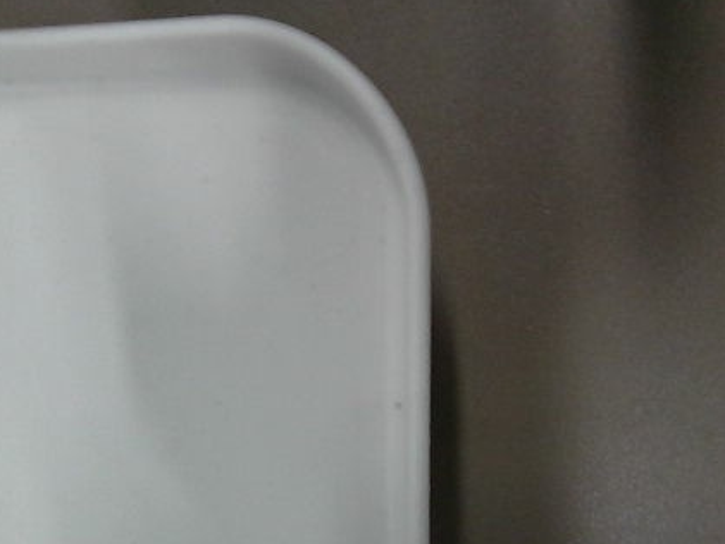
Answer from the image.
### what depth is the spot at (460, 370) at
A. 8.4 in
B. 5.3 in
A

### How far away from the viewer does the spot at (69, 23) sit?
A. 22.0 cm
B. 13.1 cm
A

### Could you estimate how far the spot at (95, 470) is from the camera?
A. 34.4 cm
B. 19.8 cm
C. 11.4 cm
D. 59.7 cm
B

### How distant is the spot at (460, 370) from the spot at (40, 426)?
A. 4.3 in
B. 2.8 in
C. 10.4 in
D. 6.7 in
A

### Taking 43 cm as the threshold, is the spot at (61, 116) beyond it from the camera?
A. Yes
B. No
B

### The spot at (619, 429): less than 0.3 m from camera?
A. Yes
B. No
A

